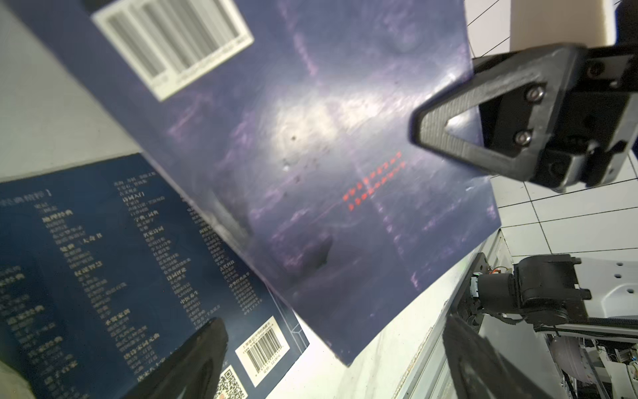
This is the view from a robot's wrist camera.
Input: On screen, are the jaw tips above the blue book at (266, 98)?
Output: no
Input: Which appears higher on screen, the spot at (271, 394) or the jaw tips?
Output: the jaw tips
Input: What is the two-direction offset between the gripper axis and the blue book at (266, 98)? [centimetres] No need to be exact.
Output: 2 to the left and 8 up
